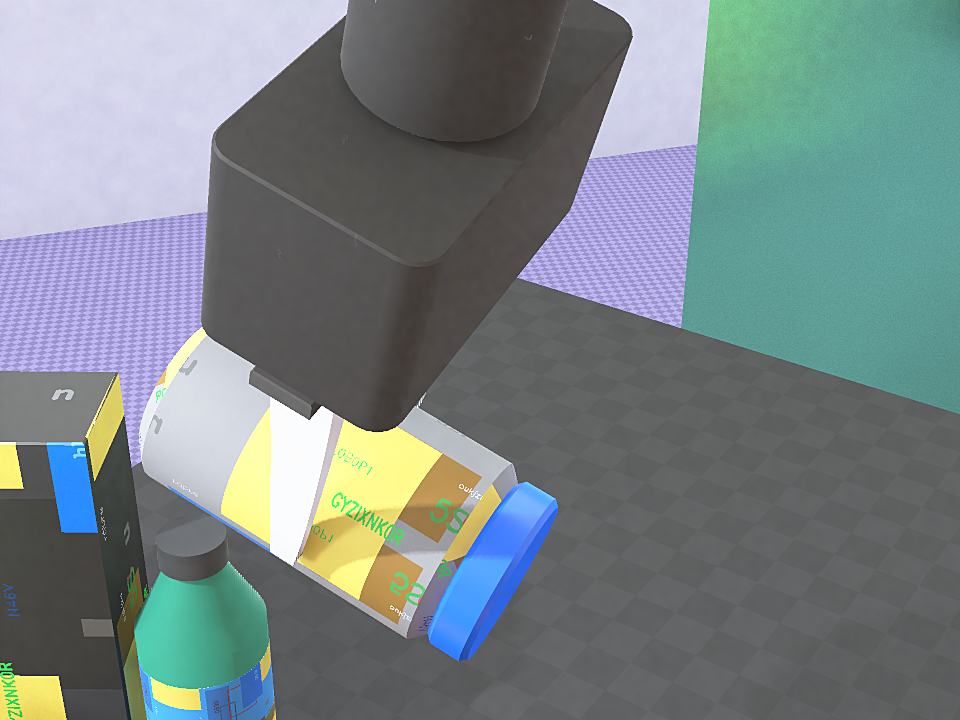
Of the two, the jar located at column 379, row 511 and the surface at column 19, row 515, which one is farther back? the surface at column 19, row 515
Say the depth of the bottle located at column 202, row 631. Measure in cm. 58.9 centimetres
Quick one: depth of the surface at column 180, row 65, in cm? 310.4 centimetres
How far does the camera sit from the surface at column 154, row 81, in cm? 309.9 centimetres
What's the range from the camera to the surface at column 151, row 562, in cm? 81.6 centimetres
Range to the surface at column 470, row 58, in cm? 28.8 centimetres
